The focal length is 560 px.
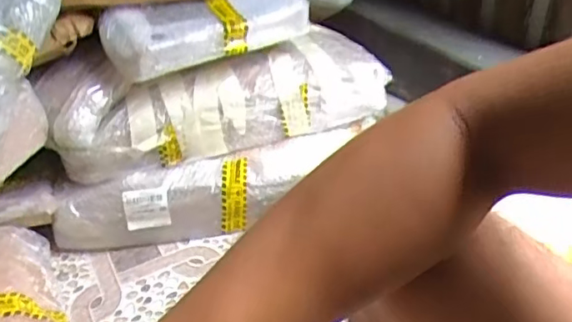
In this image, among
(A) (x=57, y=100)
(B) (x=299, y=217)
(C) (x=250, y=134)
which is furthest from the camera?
(C) (x=250, y=134)

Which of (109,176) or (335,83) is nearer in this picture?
(109,176)

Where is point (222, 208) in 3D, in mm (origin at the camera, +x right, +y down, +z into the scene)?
(-118, 87, 1025)

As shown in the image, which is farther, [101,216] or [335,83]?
[335,83]

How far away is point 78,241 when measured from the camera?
1.018m

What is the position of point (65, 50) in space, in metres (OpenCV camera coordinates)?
(-0.396, -0.199, 1.000)

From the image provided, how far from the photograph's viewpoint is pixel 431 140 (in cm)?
28.1

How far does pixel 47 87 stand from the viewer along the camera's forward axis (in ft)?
3.144

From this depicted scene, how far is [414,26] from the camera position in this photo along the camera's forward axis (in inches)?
50.17

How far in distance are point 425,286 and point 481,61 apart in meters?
1.016

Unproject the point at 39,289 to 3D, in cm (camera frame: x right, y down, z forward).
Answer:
(-40.3, 21.1, 91.0)

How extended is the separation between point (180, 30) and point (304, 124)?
0.971ft

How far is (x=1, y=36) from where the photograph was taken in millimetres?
792

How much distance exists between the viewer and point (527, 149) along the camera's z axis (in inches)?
10.62

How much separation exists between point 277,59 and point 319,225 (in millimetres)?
845

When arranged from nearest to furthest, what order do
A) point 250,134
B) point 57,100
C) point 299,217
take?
point 299,217, point 57,100, point 250,134

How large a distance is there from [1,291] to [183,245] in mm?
312

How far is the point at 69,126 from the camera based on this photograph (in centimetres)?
96.2

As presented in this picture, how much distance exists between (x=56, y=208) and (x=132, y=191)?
0.442ft

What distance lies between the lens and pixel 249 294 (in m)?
0.271

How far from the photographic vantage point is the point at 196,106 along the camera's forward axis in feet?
3.405

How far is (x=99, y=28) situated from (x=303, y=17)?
38.6 centimetres
